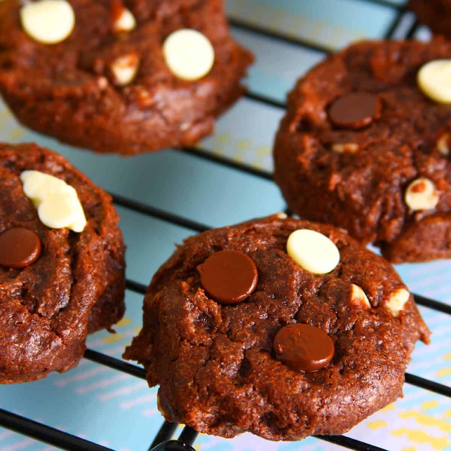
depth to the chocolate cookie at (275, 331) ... 187 mm
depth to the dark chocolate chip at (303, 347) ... 182 mm
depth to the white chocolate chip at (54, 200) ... 200 mm
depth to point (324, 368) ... 184 mm
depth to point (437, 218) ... 211 mm
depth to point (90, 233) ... 200 mm
